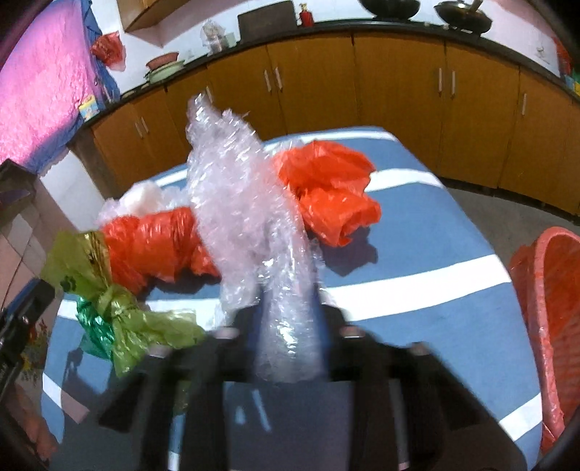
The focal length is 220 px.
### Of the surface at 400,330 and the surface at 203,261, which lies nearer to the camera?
the surface at 400,330

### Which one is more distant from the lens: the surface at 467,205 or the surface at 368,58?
the surface at 467,205

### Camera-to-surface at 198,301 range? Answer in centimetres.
17.0 centimetres

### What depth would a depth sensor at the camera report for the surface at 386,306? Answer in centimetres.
13.7 centimetres

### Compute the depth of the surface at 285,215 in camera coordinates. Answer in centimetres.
11.7 centimetres

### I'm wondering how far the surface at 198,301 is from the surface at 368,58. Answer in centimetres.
97.2 centimetres

